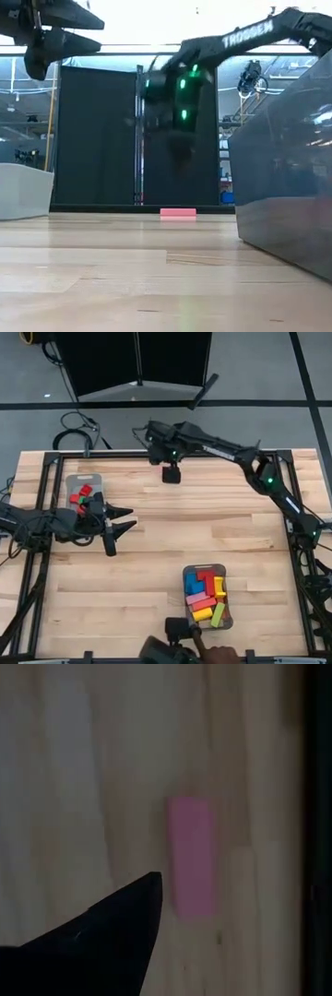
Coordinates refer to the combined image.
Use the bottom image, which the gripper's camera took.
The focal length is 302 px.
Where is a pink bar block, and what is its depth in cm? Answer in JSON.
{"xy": [191, 854], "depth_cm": 17.3}
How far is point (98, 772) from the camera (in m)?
0.16
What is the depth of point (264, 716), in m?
0.18
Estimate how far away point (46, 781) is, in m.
0.16
